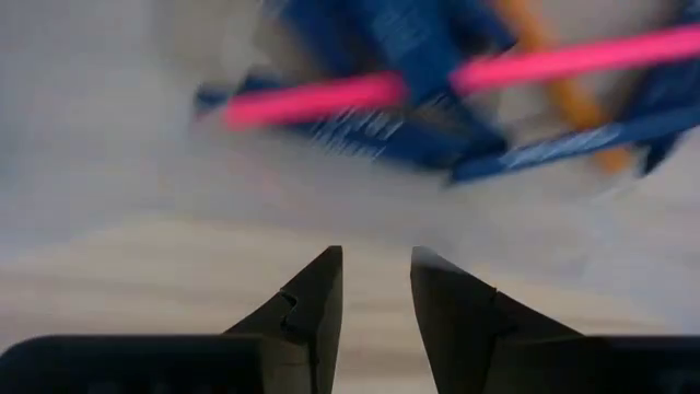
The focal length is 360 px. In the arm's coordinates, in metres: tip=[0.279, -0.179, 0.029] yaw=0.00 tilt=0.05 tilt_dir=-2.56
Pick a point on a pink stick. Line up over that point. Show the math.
Pink stick: pixel (310, 102)
Where the gripper would land: (377, 212)
Offset right in the image ≈ -0.023 m
Offset up in the image ≈ 0.044 m
Image right, in the arm's axes = (cos(yaw), sin(yaw)) = (cos(0.00), sin(0.00)) = (1.000, 0.000)
Image up, in the arm's axes = (-sin(yaw), cos(yaw)) = (0.000, 1.000)
Move = offset right × image right + offset up × image up = -0.023 × (1.000, 0.000) + 0.044 × (0.000, 1.000) = (-0.023, 0.044) m
Target = tip + move = (0.279, -0.179) + (-0.023, 0.044) = (0.256, -0.135) m
Distance to move = √((-0.023)² + 0.044²) = 0.050 m
Lined up before the move (within 0.02 m)? 0.050 ≥ 0.02, so no
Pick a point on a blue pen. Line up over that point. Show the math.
Blue pen: pixel (648, 127)
Where the gripper would land: (377, 212)
Offset right in the image ≈ 0.089 m
Offset up in the image ≈ 0.037 m
Image right, in the arm's axes = (cos(yaw), sin(yaw)) = (cos(0.00), sin(0.00)) = (1.000, 0.000)
Image up, in the arm's axes = (-sin(yaw), cos(yaw)) = (0.000, 1.000)
Move = offset right × image right + offset up × image up = 0.089 × (1.000, 0.000) + 0.037 × (0.000, 1.000) = (0.089, 0.037) m
Target = tip + move = (0.279, -0.179) + (0.089, 0.037) = (0.368, -0.142) m
Distance to move = √(0.089² + 0.037²) = 0.096 m
Lined up before the move (within 0.02 m)? 0.096 ≥ 0.02, so no
